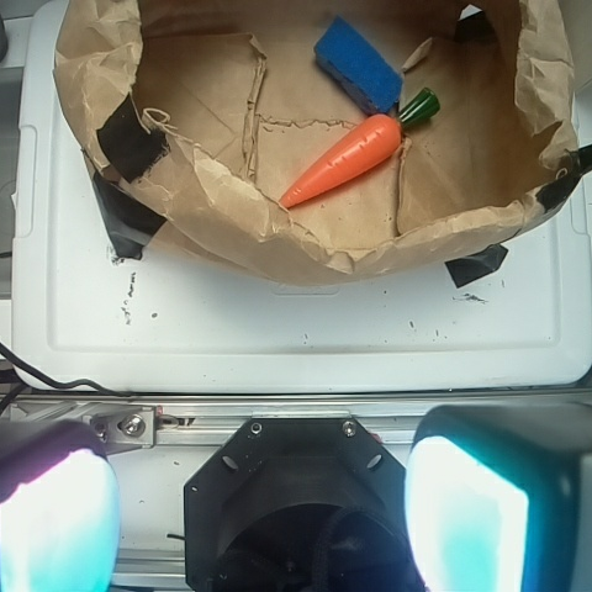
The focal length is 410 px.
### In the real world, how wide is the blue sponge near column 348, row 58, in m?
about 0.031 meters

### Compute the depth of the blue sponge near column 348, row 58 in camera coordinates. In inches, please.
about 10.5 inches

